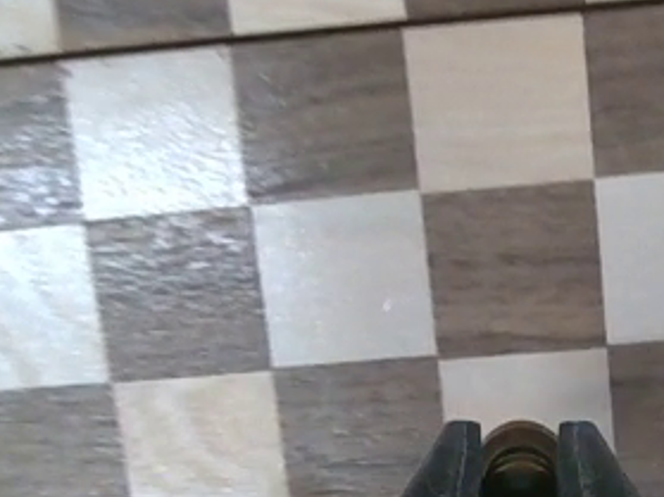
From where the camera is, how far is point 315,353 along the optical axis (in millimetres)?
191

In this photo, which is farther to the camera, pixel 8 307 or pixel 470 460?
pixel 8 307

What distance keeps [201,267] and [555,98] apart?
7.0 cm

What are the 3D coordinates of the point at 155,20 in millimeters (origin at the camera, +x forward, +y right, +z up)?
(192, -29, 39)

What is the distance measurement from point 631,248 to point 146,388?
93 millimetres

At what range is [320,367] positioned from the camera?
7.54 inches

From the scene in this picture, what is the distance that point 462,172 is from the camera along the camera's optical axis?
182 mm

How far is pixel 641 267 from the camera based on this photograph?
17.6 centimetres

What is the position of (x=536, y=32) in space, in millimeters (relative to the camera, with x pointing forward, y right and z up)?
(177, 35, 37)

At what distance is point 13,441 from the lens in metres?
0.206

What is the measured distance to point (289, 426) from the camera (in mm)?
194

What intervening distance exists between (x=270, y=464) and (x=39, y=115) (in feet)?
0.245

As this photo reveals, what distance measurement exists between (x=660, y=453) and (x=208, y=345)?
0.085 meters

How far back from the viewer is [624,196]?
176 millimetres

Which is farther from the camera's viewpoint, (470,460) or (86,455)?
(86,455)

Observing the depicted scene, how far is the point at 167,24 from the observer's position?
192 mm

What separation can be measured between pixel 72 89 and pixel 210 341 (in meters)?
0.050

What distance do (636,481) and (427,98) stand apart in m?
0.078

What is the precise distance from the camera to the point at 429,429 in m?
0.188

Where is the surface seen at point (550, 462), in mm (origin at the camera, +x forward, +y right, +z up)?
(138, 30, -29)
